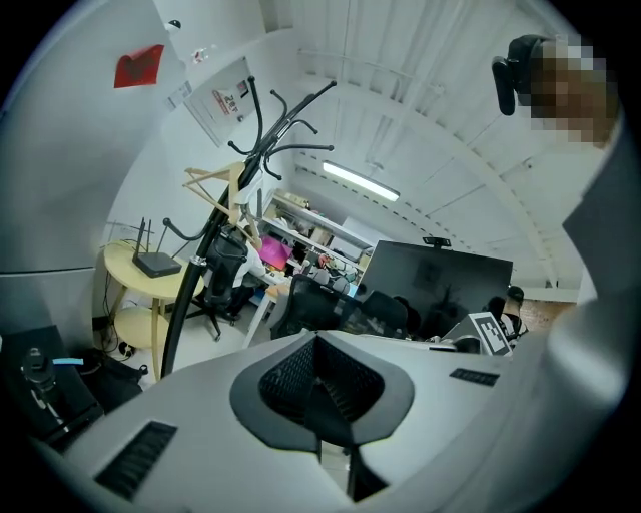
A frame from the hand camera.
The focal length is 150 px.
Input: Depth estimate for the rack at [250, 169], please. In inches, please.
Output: 16.4 inches
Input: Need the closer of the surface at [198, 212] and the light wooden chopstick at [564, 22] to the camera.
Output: Not visible
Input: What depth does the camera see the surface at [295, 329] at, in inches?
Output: 43.3 inches
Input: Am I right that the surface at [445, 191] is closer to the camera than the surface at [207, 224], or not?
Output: No
